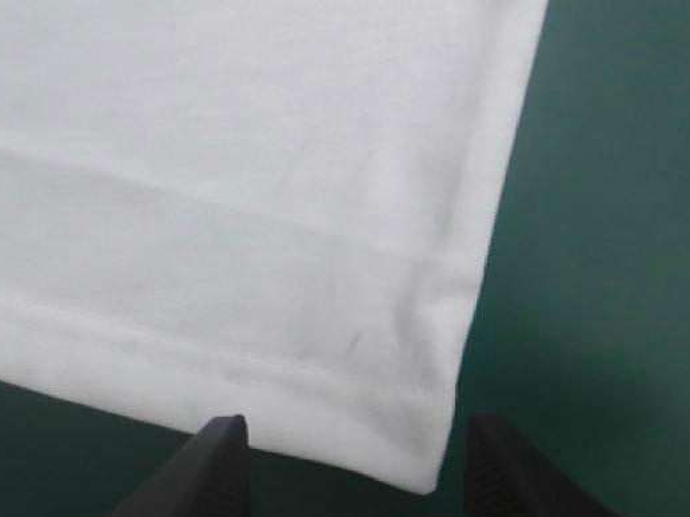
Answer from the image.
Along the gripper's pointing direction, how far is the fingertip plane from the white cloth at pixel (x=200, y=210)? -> About 0.050 m.
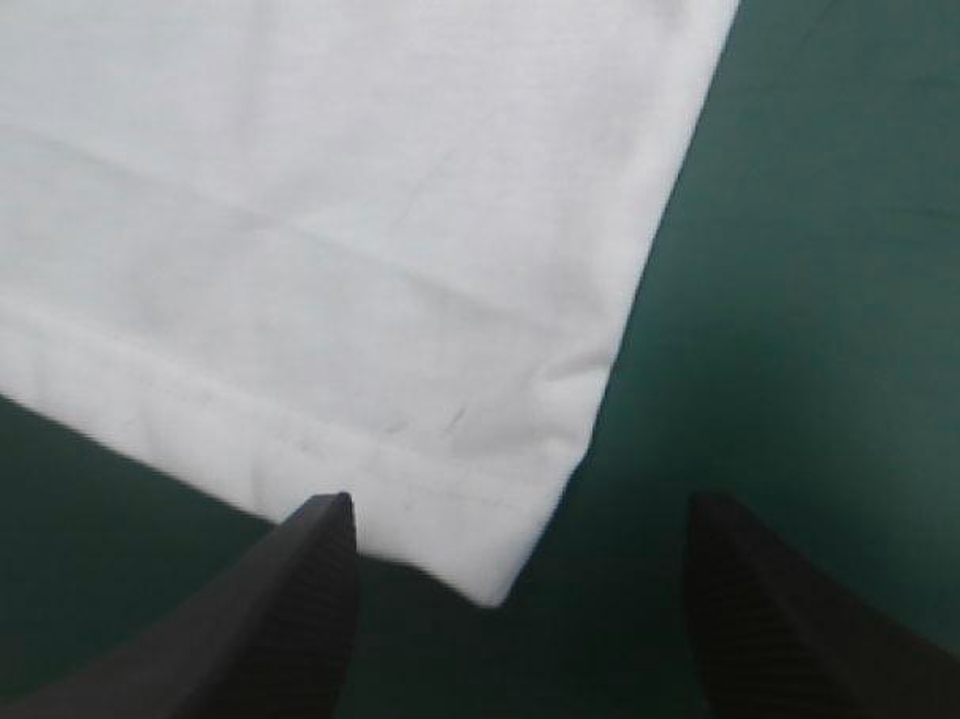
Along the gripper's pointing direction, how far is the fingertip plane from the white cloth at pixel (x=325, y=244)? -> About 0.057 m.
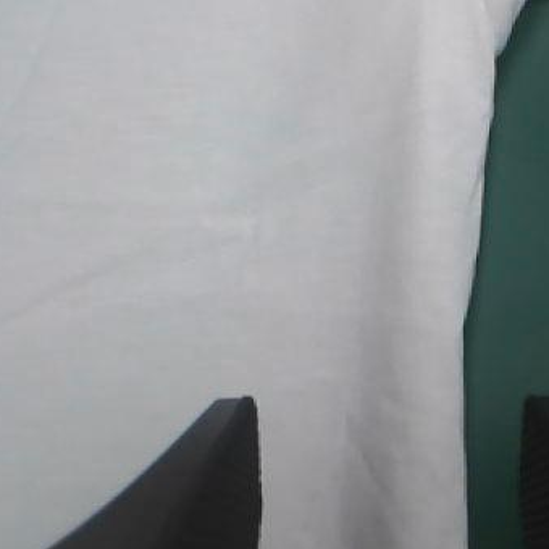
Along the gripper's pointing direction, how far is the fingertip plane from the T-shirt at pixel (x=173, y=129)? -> About 0.132 m.
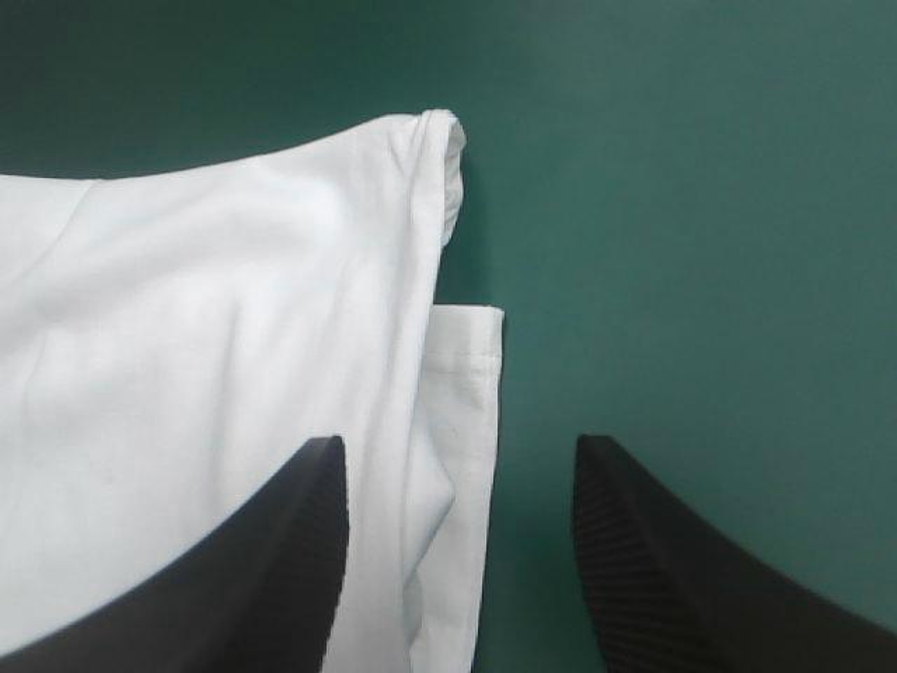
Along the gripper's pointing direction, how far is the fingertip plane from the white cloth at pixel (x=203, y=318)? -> About 0.146 m.
